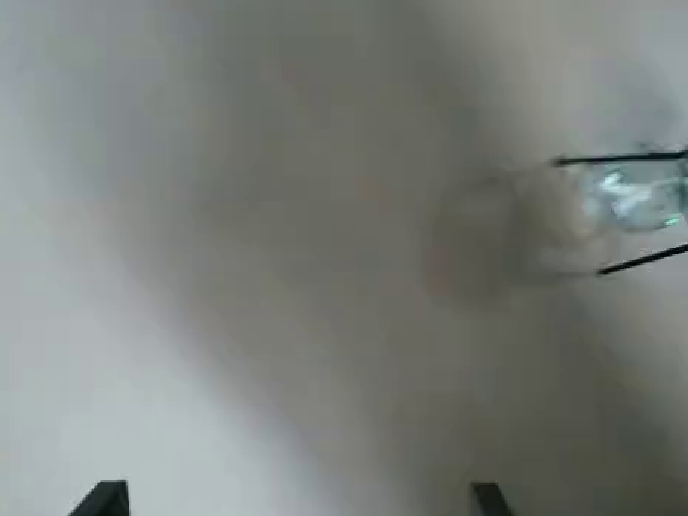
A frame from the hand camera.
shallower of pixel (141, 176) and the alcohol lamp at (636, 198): pixel (141, 176)
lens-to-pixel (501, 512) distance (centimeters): 11.7
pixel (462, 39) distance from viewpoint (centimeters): 49.1
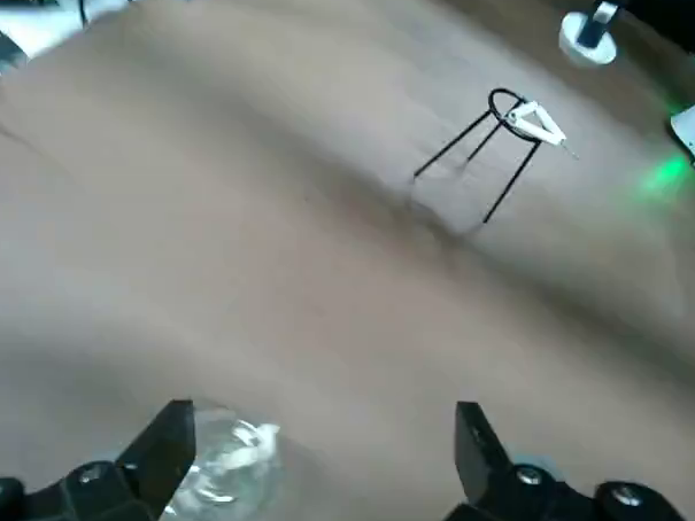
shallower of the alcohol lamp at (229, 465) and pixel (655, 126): alcohol lamp at (229, 465)
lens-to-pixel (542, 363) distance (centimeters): 49.2
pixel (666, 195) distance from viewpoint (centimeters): 84.1
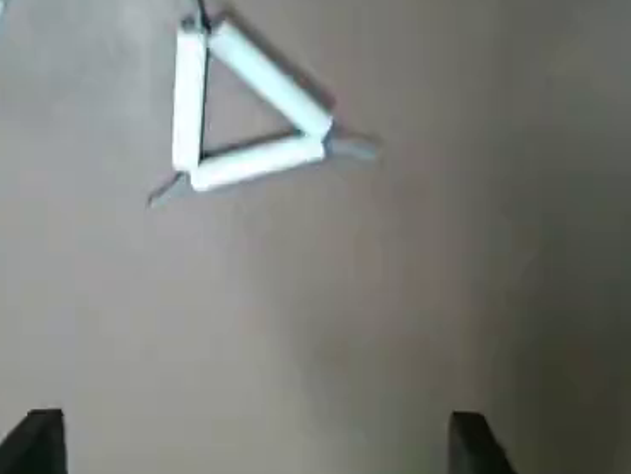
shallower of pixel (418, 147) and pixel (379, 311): pixel (418, 147)
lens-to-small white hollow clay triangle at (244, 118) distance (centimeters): 26.0
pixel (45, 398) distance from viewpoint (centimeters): 35.9
